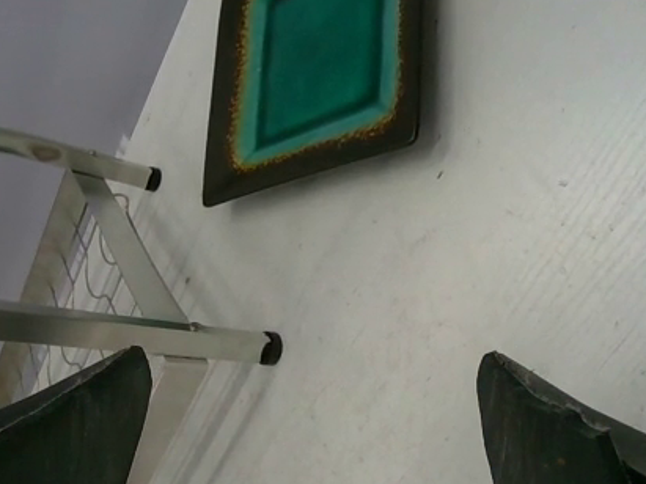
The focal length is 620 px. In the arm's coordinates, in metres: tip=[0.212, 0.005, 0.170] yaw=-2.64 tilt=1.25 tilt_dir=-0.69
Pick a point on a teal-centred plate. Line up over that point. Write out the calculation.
Teal-centred plate: at (315, 82)
Going straight down, the gripper lands at: (608, 392)
Offset right in the picture ≈ -0.176 m
Offset up in the picture ≈ 0.209 m
Picture right, in the arm's axes = (cos(yaw), sin(yaw)) = (cos(-2.64), sin(-2.64)) = (-0.877, -0.481)
Picture up, in the arm's axes = (-sin(yaw), cos(yaw)) = (0.481, -0.877)
Move = offset right × picture right + offset up × picture up = -0.176 × (-0.877, -0.481) + 0.209 × (0.481, -0.877) = (0.255, -0.099) m
Target = tip + move = (0.212, 0.005) + (0.255, -0.099) = (0.467, -0.094) m
Distance to move = √(0.255² + (-0.099)²) = 0.274 m
Lined up already (within 0.02 m)? 0.274 ≥ 0.02, so no
